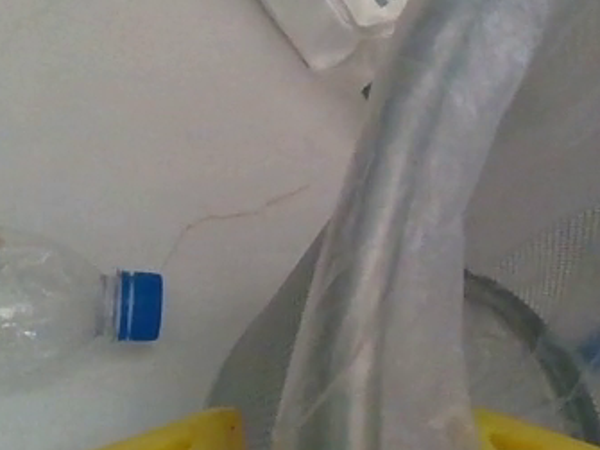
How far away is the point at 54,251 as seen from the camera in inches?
12.80

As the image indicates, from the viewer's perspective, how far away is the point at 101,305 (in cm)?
30.5

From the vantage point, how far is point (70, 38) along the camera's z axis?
0.373 m

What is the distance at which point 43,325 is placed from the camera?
290mm

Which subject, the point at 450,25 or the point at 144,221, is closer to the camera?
the point at 450,25

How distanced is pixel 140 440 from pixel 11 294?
8.87 inches

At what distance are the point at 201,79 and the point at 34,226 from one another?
11.8cm

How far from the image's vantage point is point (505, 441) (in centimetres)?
8.1

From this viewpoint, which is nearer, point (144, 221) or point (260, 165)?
point (144, 221)

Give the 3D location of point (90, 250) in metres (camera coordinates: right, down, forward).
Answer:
(-0.101, 0.012, 0.346)

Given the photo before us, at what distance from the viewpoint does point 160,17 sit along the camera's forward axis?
39.2 cm

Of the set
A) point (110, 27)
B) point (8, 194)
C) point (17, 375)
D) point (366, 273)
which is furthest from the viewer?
point (110, 27)

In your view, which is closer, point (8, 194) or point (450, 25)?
point (450, 25)

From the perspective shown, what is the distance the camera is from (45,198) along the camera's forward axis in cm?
34.6

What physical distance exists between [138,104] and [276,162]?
7.9cm

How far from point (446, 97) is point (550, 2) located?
0.022 meters

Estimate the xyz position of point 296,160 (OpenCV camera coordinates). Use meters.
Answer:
(-0.002, -0.036, 0.390)

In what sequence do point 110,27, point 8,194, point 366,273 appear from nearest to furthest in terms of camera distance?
point 366,273 < point 8,194 < point 110,27

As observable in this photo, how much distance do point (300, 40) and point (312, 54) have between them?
0.011 metres

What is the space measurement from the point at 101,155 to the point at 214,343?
0.110 meters

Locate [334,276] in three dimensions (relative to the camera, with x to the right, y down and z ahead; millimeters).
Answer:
(4, 6, 78)

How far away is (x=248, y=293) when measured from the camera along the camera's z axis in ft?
1.184

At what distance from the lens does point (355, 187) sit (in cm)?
8.3
